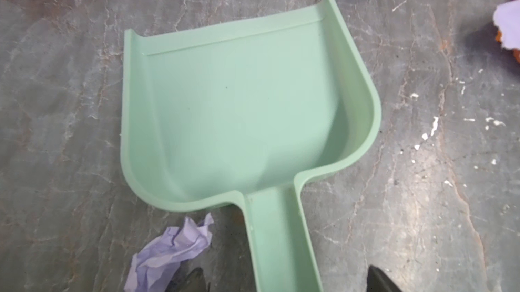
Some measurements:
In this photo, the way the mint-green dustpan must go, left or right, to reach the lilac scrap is left.
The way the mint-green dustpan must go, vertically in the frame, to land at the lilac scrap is down.
